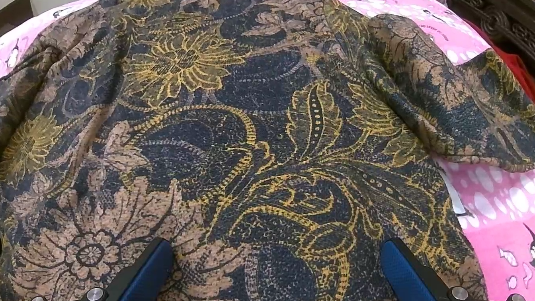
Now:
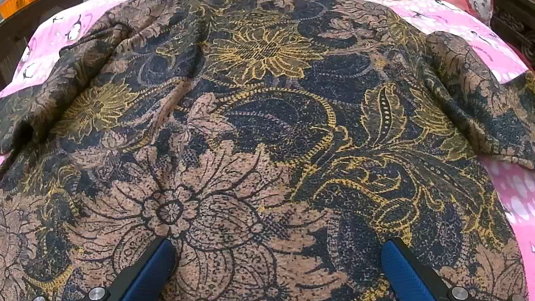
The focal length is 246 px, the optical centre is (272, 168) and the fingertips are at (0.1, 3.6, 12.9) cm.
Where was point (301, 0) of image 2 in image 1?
out of view
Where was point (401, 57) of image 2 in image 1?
[338, 48]
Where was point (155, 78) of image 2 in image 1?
[77, 107]
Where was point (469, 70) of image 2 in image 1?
[417, 56]
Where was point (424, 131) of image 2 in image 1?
[364, 134]
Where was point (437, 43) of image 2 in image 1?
[380, 28]
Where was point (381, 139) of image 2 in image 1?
[310, 151]
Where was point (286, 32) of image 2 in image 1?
[207, 36]
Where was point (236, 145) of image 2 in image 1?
[150, 183]
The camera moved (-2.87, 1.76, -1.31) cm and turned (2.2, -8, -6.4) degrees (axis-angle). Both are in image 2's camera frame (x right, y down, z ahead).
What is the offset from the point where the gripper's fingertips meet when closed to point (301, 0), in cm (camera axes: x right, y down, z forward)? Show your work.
Match in image 1: out of view, so can't triangulate
Depth by eye ≈ 22.8 cm
Right of the camera ≈ 3.2 cm
Down from the camera ≈ -18.9 cm
From the fingertips = (right, down, depth) − fingertips = (3.2, -18.9, 22.8) − (0.1, 3.6, 12.9) = (3.1, -22.5, 9.9) cm
Between the fingers? no
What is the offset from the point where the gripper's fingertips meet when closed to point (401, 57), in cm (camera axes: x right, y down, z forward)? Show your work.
Match in image 1: (338, 48)
Lens distortion: too large to triangulate
Depth by eye ≈ 18.5 cm
Right of the camera ≈ 11.7 cm
Down from the camera ≈ -10.1 cm
From the fingertips = (right, down, depth) − fingertips = (11.7, -10.1, 18.5) − (0.1, 3.6, 12.9) = (11.6, -13.7, 5.6) cm
Between the fingers? no
